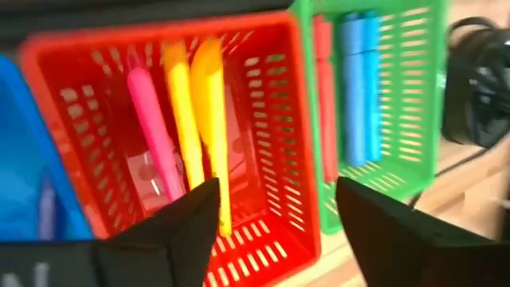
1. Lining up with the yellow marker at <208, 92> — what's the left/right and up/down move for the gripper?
Left by 1.3 inches, up by 1.4 inches.
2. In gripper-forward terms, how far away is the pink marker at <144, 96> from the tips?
About 0.9 inches.
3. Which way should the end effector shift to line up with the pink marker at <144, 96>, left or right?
Left.
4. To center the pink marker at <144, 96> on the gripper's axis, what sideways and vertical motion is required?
Left by 2.5 inches, up by 1.4 inches.
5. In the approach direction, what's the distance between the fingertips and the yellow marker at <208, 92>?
About 1.2 inches.
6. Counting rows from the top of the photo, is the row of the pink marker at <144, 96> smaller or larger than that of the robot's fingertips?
Smaller.
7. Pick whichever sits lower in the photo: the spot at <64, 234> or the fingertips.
The spot at <64, 234>.
